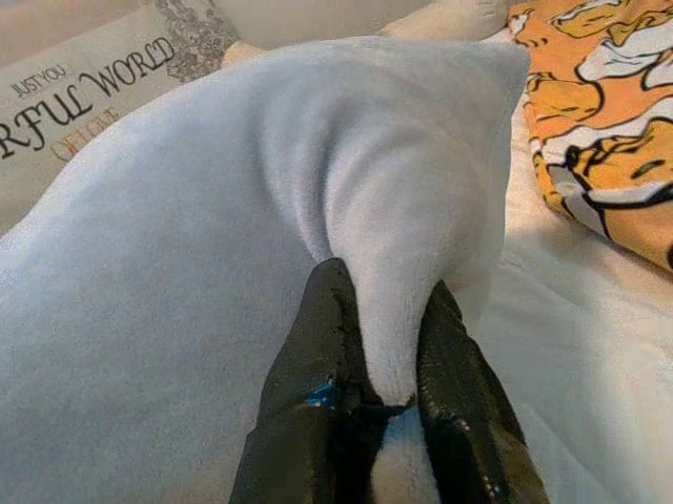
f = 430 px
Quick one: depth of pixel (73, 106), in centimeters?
86.3 centimeters.
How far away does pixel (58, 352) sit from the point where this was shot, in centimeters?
9.0 centimeters.
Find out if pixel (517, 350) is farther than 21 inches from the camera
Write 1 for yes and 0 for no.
0
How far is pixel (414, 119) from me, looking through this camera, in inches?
4.7 inches.
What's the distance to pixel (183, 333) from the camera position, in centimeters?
9.7 centimeters.
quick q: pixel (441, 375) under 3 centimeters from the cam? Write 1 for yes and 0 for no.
0
